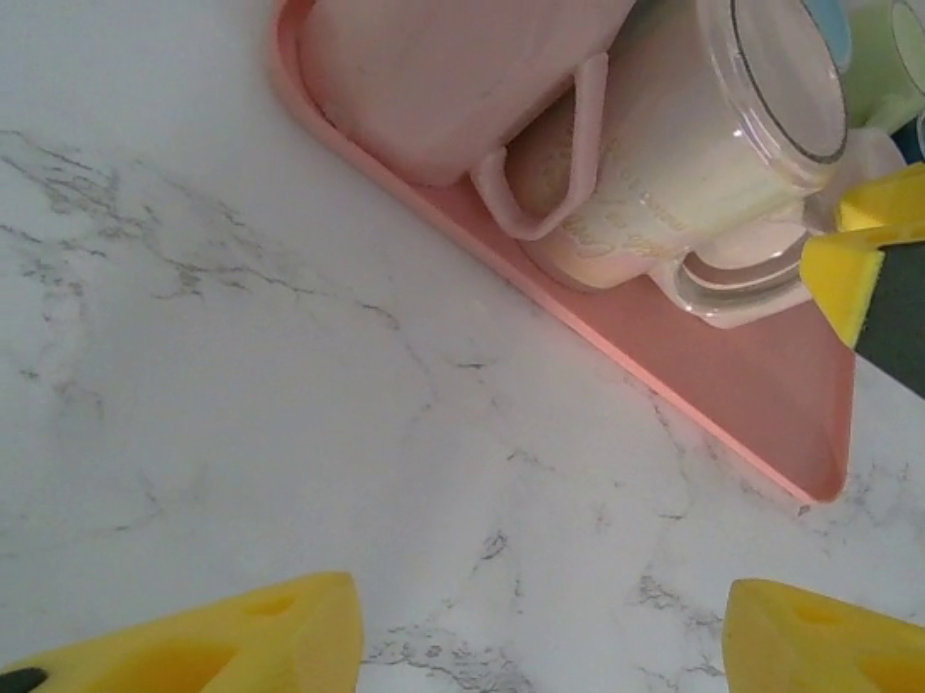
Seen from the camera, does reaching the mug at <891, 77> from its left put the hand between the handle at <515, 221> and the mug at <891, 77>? Yes
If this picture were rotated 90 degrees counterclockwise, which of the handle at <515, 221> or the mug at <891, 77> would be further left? The mug
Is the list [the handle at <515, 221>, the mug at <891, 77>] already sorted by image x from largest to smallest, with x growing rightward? No
